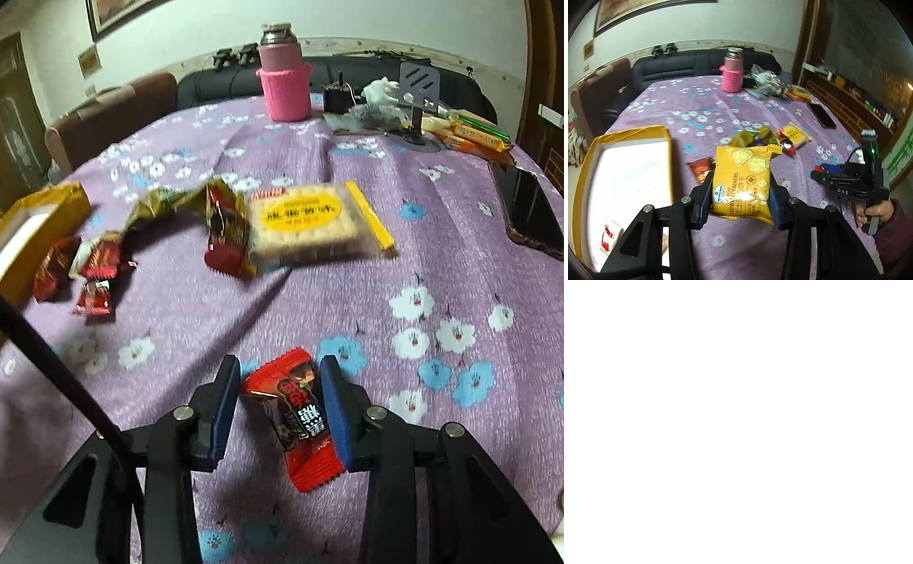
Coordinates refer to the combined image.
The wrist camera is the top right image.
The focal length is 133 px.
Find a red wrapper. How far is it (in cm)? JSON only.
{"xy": [699, 170], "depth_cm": 20.8}
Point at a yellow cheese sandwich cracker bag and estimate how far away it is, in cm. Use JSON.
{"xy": [743, 180], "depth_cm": 9.8}
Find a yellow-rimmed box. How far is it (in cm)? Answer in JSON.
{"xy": [631, 131], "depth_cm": 23.1}
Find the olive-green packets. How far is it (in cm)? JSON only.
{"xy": [749, 138], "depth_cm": 27.8}
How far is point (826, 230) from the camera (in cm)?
4.9
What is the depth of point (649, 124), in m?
0.300
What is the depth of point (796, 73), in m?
1.447
